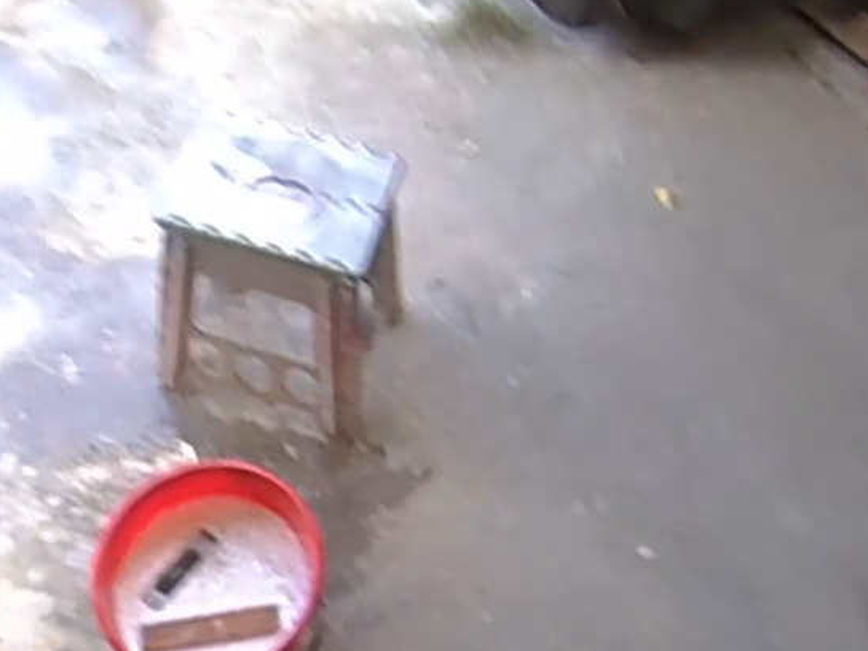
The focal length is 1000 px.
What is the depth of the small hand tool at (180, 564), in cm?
122.6
